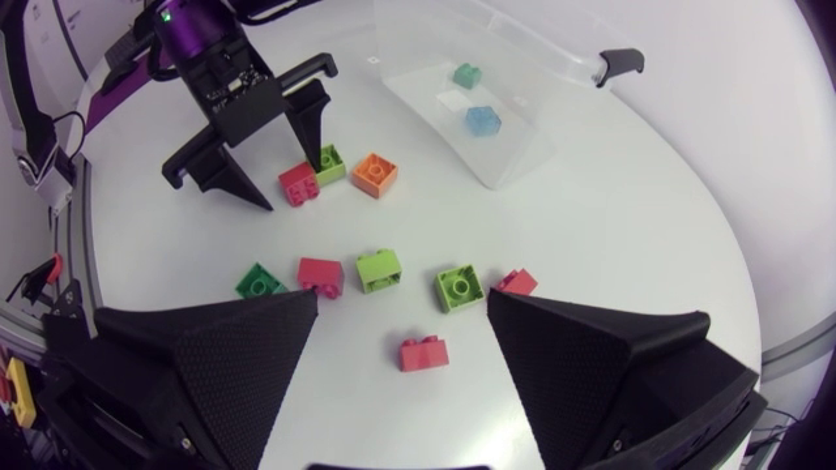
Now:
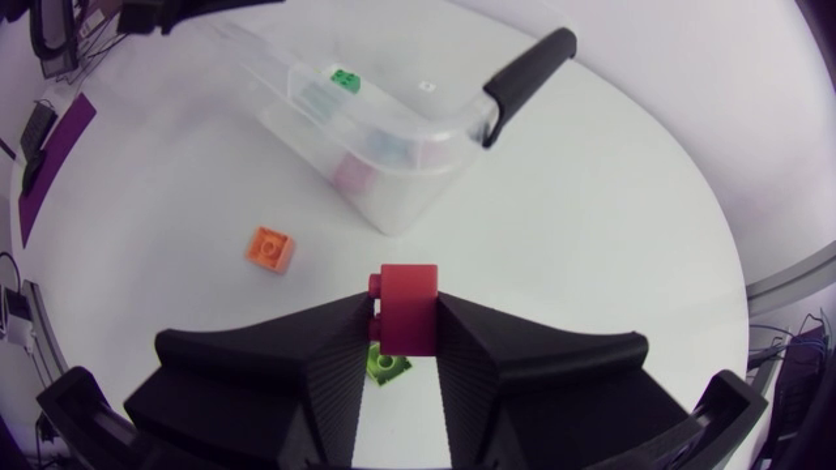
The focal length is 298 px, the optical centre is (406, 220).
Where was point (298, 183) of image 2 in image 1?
[407, 137]
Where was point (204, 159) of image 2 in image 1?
hidden
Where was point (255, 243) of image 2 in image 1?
[364, 164]
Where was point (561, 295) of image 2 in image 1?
[609, 285]
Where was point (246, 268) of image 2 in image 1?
[343, 187]
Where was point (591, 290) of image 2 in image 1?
[633, 290]
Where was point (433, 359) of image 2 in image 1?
hidden
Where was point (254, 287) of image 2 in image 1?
[346, 203]
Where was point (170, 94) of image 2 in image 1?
[291, 48]
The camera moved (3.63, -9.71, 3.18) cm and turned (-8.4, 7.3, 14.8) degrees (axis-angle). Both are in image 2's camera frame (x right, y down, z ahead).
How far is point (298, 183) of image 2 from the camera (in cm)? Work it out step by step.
Same point in image 1: (407, 137)
Lens distortion: small
Without the rotation = (407, 137) rotated by (8.4, -7.3, -14.8) degrees = (340, 94)
Shift in y = 94 - 183 = -89 px
Pixels from centre = 94 - 220 = -126 px
Depth = (focal length · move down - pixels from centre · move ahead) / shift = (298 · (-9.71) - (-126) · 3.18) / (-89) = (-2893.58 - (-400.68)) / (-89) = -2492.9 / (-89) = 28.0 cm
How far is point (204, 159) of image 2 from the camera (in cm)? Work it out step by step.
Same point in image 1: hidden, so can't triangulate
Depth by eye ≈ 28.4 cm
